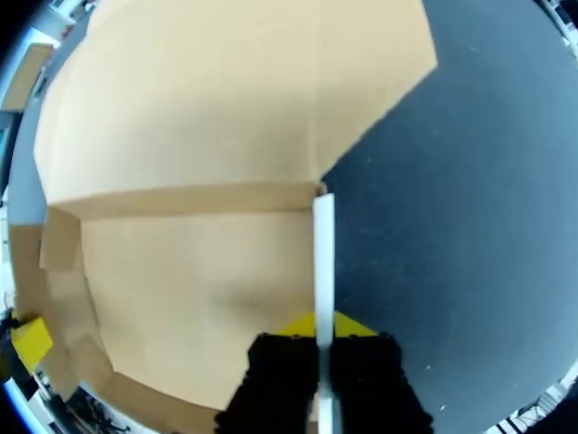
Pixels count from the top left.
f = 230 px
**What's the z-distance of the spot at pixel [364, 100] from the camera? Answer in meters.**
0.101 m

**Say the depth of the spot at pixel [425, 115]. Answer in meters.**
0.097 m

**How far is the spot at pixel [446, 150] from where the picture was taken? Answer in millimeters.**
96 mm

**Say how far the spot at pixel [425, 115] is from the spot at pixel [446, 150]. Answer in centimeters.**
2.2 cm

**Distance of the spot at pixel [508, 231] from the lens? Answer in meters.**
0.090 m

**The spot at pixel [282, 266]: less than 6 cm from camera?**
nope

